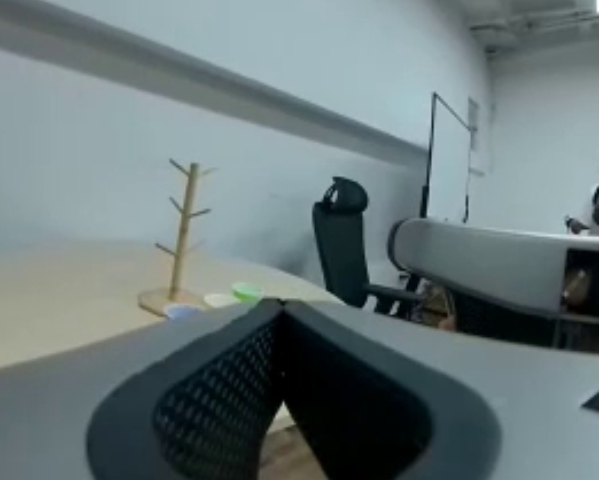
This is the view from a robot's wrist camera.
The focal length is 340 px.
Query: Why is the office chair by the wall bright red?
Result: The office chair by the wall isn't red; it's black.
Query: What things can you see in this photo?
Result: A wooden stand with pegs, cups or bowls, an office chair, tables, a whiteboard and gripper jaws.
Query: For this image, is the camera closer to point (200, 141) or not, when compared with point (19, 299)?
Result: no
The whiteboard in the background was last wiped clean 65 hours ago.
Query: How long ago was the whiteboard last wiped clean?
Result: It was last wiped clean 65 hours ago.
Query: Tell which is farther away: point (471, 5) or point (193, 31).
Result: point (471, 5)
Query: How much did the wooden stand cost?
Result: Can't tell from the photo.
